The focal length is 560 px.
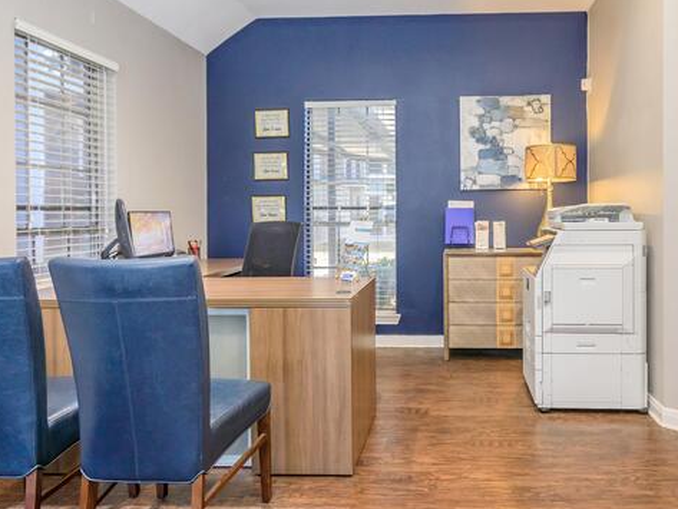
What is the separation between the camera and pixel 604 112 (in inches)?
160

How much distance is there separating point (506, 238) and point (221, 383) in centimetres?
328

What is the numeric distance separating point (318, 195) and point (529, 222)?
1867 mm

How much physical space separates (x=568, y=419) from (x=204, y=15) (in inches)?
155

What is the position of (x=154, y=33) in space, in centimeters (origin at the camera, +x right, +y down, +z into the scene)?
(-136, -164, 430)

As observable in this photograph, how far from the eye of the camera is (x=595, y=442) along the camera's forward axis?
2698 mm

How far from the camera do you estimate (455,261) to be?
4.37 m

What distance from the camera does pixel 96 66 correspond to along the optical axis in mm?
3726

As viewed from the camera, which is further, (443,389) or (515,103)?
(515,103)

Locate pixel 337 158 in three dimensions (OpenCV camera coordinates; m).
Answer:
(-0.01, -0.85, 5.01)

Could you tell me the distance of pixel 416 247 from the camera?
4915 millimetres

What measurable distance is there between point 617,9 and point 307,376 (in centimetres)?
328

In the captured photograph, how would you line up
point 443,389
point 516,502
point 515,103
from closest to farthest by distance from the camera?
point 516,502 < point 443,389 < point 515,103

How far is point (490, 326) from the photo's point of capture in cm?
436

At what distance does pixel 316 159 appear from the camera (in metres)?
5.05

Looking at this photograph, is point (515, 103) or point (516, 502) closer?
point (516, 502)

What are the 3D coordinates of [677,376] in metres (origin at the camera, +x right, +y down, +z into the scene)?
(1.77, 0.64, 2.82)

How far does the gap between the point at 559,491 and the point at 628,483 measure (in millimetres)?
307

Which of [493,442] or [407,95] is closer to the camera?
[493,442]

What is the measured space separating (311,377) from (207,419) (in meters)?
0.71

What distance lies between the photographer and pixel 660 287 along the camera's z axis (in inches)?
115

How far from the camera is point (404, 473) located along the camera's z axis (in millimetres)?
2434

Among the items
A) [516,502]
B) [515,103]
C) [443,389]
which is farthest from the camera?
[515,103]
